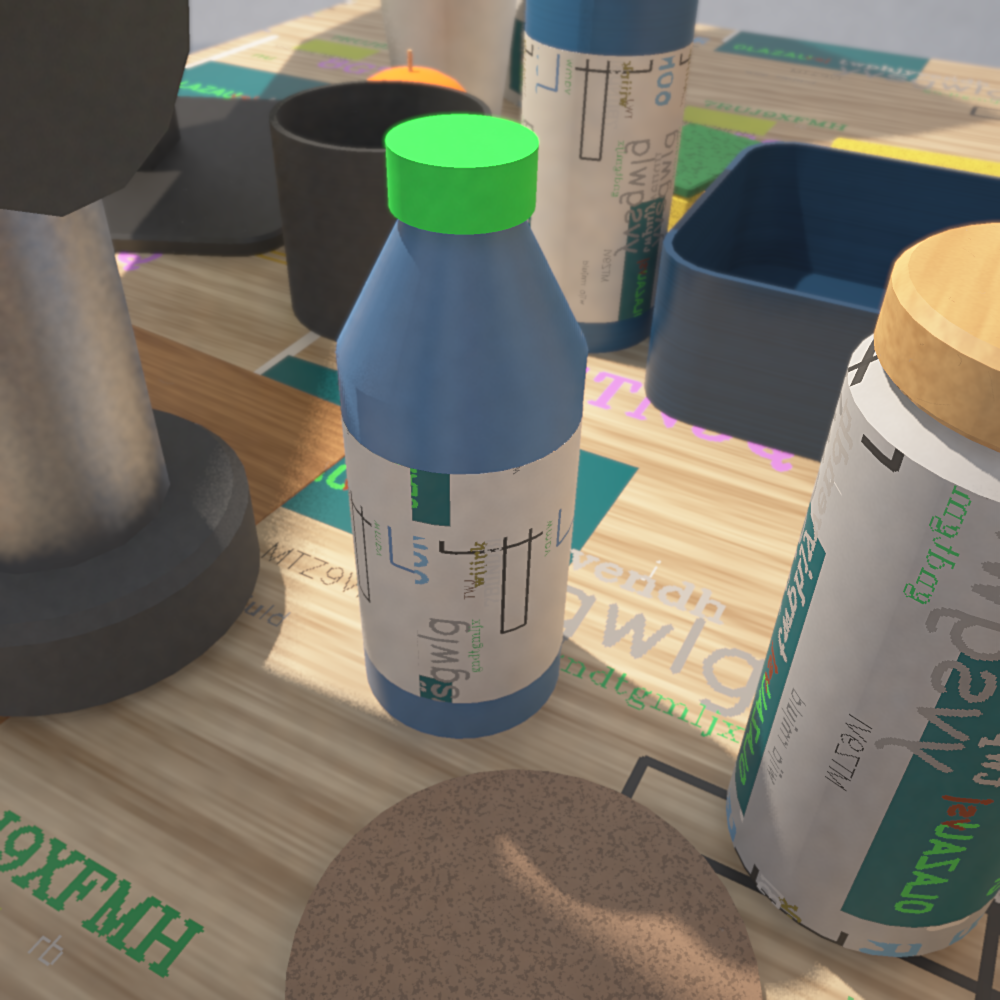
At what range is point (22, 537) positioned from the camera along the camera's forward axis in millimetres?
253

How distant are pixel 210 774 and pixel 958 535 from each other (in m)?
0.191

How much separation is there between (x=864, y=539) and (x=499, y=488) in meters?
0.079

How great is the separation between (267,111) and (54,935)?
54.1 cm

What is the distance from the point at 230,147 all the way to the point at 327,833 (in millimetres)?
461

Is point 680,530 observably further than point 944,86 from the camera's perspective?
No

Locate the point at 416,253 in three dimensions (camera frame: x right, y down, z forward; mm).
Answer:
(-17, -49, 195)

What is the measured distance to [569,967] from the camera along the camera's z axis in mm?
214

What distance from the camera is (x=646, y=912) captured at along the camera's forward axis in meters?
0.224

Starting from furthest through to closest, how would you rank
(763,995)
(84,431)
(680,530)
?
1. (680,530)
2. (84,431)
3. (763,995)

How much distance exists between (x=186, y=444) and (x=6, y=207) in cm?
12.3

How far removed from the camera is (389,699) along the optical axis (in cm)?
26.7

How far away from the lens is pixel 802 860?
8.25 inches

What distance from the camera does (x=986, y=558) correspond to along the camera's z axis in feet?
0.484

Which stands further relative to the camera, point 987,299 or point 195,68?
point 195,68

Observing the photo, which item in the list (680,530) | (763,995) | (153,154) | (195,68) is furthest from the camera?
(195,68)

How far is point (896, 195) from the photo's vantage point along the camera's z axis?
0.446m

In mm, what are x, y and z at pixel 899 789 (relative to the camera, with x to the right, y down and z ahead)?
(74, 54, 182)

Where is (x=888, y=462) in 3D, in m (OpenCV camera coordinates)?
(0.061, -0.006, 0.154)

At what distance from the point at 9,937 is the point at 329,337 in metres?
0.270

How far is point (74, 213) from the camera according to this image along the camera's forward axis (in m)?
0.222

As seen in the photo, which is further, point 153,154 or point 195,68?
point 195,68

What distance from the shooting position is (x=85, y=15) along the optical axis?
19.3cm
